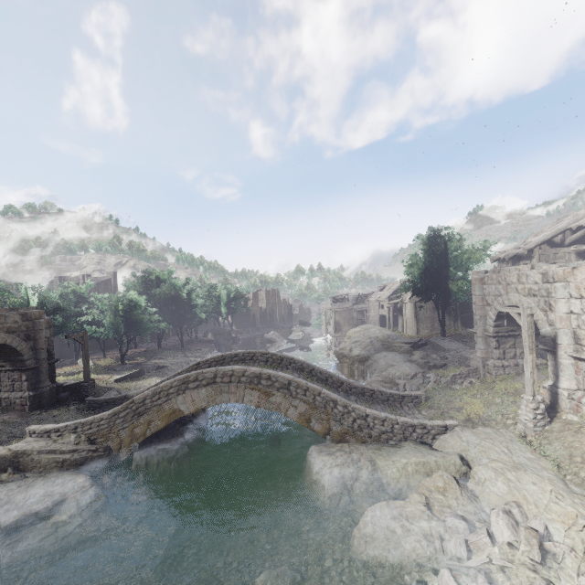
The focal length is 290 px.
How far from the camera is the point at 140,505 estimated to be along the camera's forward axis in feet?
39.3

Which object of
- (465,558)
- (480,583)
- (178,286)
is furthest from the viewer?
(178,286)

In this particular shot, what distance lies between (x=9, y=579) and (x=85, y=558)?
6.40 ft

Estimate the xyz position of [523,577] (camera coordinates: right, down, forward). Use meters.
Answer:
(5.39, 6.65, 6.83)

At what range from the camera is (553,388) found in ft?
40.8

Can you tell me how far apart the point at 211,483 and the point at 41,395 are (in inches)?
539

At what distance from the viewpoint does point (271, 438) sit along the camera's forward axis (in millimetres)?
16047

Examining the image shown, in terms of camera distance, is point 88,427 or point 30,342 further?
point 30,342

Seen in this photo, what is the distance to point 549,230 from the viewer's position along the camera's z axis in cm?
2434

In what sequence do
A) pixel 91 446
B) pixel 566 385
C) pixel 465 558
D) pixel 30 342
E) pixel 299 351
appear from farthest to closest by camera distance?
pixel 299 351 > pixel 30 342 > pixel 91 446 > pixel 566 385 > pixel 465 558

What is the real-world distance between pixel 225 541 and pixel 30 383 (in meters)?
16.8

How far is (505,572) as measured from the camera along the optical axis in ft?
23.1

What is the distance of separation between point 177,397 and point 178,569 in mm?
6178

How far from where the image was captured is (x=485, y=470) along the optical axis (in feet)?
33.1

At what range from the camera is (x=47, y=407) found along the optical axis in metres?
18.7

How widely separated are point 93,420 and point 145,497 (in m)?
4.51

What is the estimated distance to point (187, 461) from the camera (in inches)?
570

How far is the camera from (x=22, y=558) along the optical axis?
9.55m

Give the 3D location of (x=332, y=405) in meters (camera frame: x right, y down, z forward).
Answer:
(1.81, 5.14, 13.31)

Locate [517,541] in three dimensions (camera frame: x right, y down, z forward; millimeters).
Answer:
(5883, 6503, 7637)

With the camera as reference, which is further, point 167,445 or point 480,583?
point 167,445

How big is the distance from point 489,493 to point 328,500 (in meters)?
5.36

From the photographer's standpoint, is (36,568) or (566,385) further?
(566,385)
